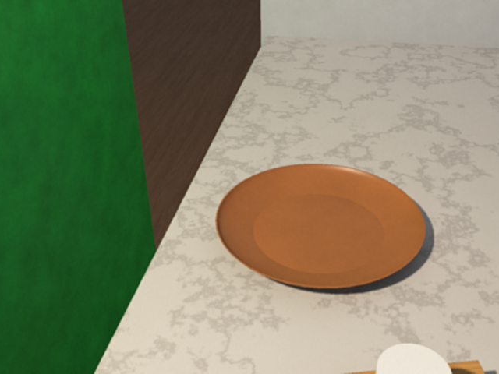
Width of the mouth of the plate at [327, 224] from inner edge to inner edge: 20 centimetres
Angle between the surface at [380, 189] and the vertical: 63°
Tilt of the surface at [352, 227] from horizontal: 0°
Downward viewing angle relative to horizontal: 33°
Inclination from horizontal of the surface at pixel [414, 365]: 0°
